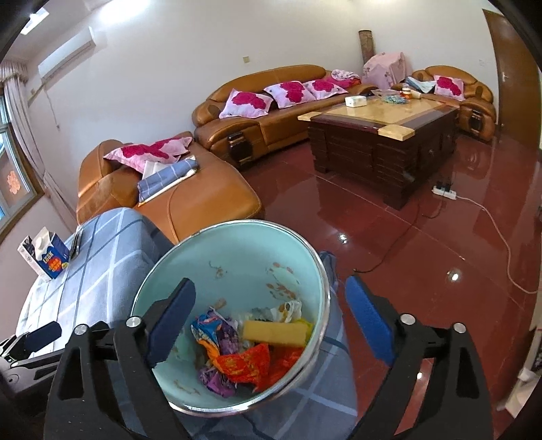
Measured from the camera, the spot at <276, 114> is 1.807 metres away.
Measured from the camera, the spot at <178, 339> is 0.236 metres away.
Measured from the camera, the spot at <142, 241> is 0.276 metres away.
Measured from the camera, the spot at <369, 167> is 1.043 metres away.
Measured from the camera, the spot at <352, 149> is 1.080 metres away.
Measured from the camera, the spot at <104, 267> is 0.248 metres away.
